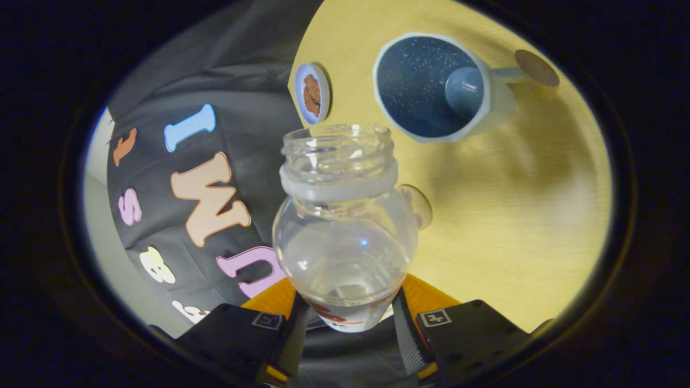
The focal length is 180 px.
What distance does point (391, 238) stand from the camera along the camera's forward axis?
0.236ft

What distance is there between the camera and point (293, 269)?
0.236 ft

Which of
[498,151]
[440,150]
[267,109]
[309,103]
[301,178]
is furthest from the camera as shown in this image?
[267,109]

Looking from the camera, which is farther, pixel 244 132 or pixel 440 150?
pixel 244 132

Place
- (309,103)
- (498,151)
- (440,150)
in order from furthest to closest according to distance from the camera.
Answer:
(309,103) > (440,150) > (498,151)

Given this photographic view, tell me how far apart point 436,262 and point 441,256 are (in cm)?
3.4

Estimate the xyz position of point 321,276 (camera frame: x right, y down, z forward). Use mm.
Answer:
(-11, 40, 69)

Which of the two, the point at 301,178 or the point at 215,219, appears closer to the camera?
the point at 301,178

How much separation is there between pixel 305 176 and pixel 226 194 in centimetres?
71.9

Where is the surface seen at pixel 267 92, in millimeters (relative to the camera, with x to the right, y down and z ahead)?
(-363, -543, 652)

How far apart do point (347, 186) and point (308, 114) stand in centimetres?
51.4

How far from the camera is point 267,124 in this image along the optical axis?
67.2cm

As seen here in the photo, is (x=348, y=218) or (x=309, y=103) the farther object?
(x=309, y=103)

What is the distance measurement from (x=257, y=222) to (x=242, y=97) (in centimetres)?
65.4

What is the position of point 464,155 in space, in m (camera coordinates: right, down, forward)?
(0.144, -0.056, 0.180)

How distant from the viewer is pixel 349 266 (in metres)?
0.068

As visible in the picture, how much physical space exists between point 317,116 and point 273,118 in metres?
0.364

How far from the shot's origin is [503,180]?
14.3 cm

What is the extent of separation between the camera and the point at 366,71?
0.238m

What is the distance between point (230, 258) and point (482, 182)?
0.848 meters

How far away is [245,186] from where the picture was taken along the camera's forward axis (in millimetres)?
647

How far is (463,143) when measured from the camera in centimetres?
17.5

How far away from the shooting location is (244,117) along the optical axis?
0.631 meters
